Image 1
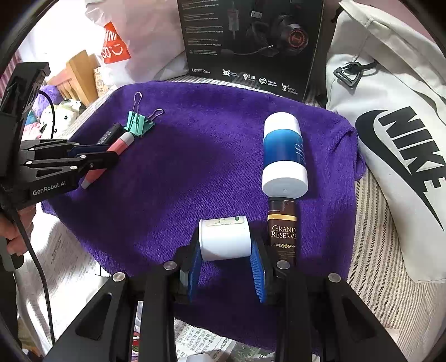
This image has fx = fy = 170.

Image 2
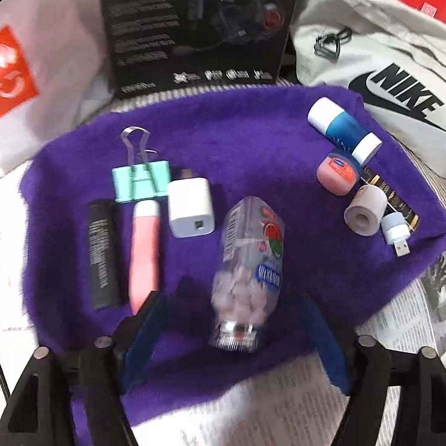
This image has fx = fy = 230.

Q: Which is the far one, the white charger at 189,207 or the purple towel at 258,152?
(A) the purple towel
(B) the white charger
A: A
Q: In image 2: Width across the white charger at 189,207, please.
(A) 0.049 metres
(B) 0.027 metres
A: B
